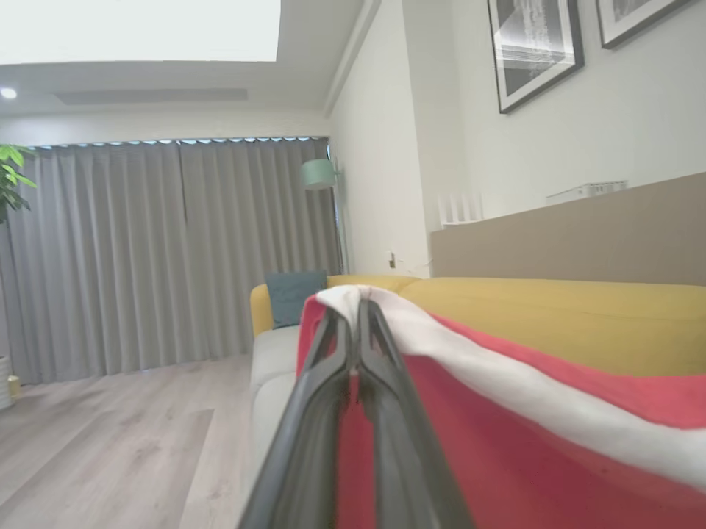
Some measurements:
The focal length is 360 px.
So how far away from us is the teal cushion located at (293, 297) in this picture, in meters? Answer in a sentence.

Seen from the camera, the teal cushion located at (293, 297) lies at a depth of 2.631 meters.

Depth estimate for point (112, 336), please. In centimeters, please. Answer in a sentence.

The distance between the lens and point (112, 336) is 318.4 centimeters.

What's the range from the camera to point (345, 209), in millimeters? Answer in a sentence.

Point (345, 209) sits 3373 millimeters from the camera.

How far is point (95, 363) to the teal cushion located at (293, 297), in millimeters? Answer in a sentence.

Between point (95, 363) and the teal cushion located at (293, 297), the distance is 2067 millimeters.

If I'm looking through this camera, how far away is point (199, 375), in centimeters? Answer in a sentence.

Relative to the camera, point (199, 375) sits at a depth of 286.4 centimeters.

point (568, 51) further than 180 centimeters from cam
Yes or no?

No.

